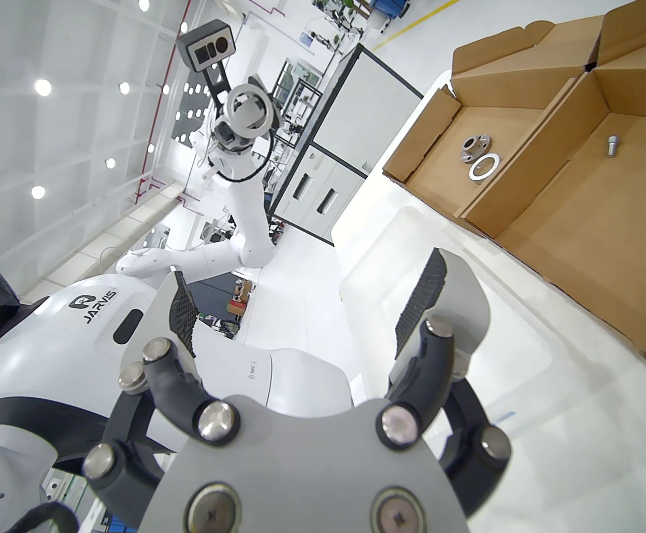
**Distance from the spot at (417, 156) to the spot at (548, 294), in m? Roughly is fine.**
0.42 meters

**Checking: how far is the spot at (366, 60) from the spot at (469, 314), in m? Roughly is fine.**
1.07 meters

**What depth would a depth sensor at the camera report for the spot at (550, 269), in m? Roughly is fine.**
0.25 meters

